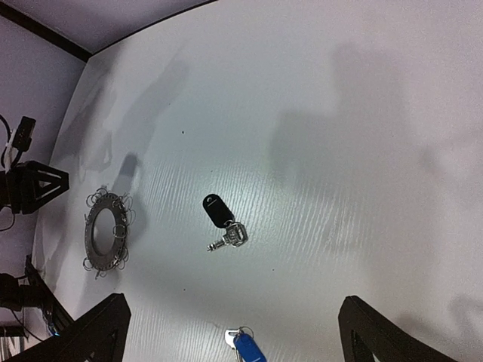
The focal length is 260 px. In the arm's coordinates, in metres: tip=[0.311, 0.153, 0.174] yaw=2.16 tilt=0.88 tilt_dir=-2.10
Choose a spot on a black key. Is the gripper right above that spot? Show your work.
Black key: at (216, 210)
Spot straight below the gripper: (315, 282)
Offset right in the picture ≈ -0.109 m
Offset up in the picture ≈ 0.083 m
Picture right, in the arm's axes = (cos(yaw), sin(yaw)) = (cos(2.16), sin(2.16)) = (-0.556, 0.831)
Picture up, in the arm's axes = (-sin(yaw), cos(yaw)) = (-0.831, -0.556)
Move = offset right × picture right + offset up × picture up = -0.109 × (-0.556, 0.831) + 0.083 × (-0.831, -0.556) = (-0.008, -0.137) m
Target = tip + move = (0.311, 0.153) + (-0.008, -0.137) = (0.303, 0.016) m
Length of the move = √((-0.008)² + (-0.137)²) = 0.137 m
Lined up (within 0.02 m)? 0.137 ≥ 0.02, so no
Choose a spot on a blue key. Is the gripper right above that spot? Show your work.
Blue key: at (245, 345)
Spot straight below the gripper: (315, 282)
Offset right in the picture ≈ -0.077 m
Offset up in the picture ≈ -0.071 m
Picture right, in the arm's axes = (cos(yaw), sin(yaw)) = (cos(2.16), sin(2.16)) = (-0.556, 0.831)
Picture up, in the arm's axes = (-sin(yaw), cos(yaw)) = (-0.831, -0.556)
Move = offset right × picture right + offset up × picture up = -0.077 × (-0.556, 0.831) + (-0.071) × (-0.831, -0.556) = (0.102, -0.025) m
Target = tip + move = (0.311, 0.153) + (0.102, -0.025) = (0.413, 0.128) m
Length of the move = √(0.102² + (-0.025)²) = 0.105 m
Lined up (within 0.02 m)? 0.105 ≥ 0.02, so no
